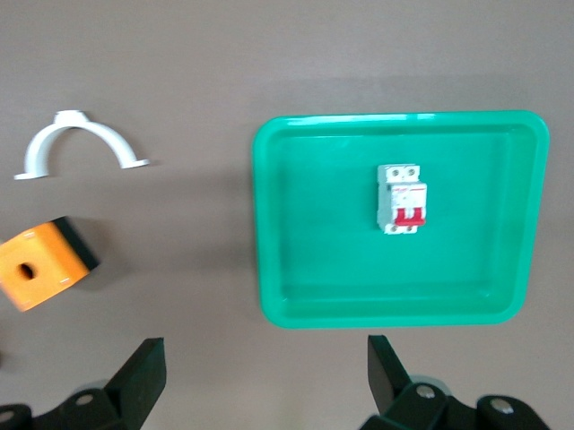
1. Are the gripper fingertips closer than 460 millimetres to the circuit breaker? Return JSON.
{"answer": true}
2. Q: fingertip offset to the white curved clamp in gripper frame (millimeters)? Return JSON. Positive means left and down and forward.
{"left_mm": 244, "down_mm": -143, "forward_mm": 254}
3. Does aligning the hand with the green tray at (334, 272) involve moving right? Return JSON.
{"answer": true}
4. Quick check: fingertips to the green tray, along the approach axis, how far (millimeters)? Return JSON.
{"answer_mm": 289}
